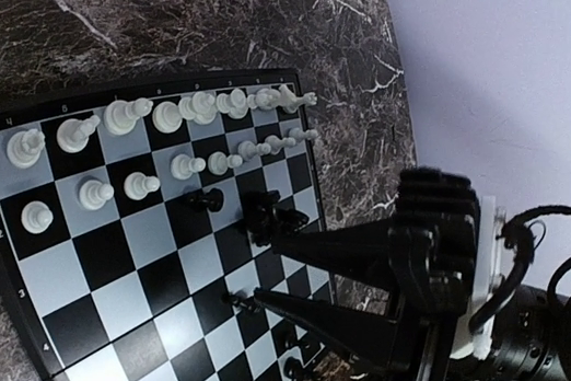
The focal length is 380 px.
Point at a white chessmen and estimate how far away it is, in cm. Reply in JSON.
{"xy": [25, 143], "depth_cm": 14.3}
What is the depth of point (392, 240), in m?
0.100
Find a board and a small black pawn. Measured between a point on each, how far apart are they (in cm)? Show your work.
Board: at (132, 339), depth ≈ 20.9 cm
Small black pawn: at (210, 200), depth ≈ 23.6 cm
Difference in the image plane ≈ 9.5 cm
Depth difference = 23.6 - 20.9 = 2.7 cm
Straight-line distance = sqrt(difference in the image plane^2 + depth difference^2) = sqrt(9.5^2 + 2.7^2) = 9.9 cm
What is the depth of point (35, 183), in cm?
16.2
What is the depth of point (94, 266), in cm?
19.0
